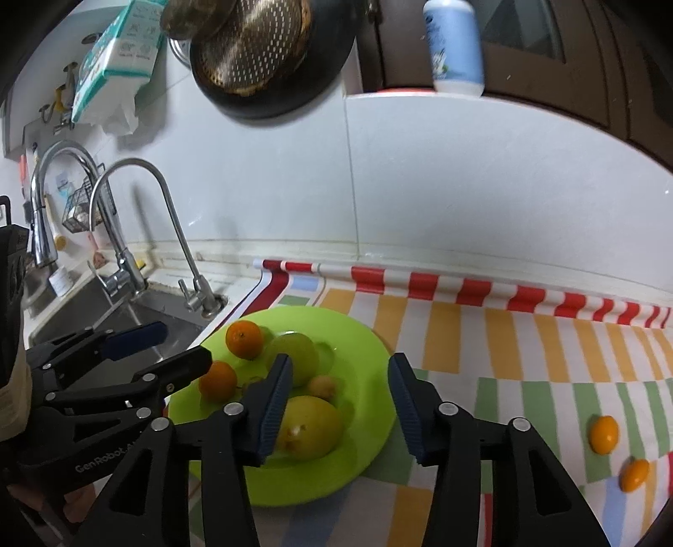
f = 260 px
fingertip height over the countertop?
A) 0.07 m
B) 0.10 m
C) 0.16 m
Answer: B)
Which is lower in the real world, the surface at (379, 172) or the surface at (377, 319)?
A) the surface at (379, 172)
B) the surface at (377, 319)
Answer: B)
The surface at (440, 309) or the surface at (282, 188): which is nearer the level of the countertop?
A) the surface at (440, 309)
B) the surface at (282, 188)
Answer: A)
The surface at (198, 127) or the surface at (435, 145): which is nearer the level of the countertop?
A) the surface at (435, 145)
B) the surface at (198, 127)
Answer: A)
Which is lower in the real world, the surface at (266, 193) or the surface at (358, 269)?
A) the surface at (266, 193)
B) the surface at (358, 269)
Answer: B)
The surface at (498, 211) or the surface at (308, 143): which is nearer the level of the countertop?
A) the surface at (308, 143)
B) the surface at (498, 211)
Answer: B)
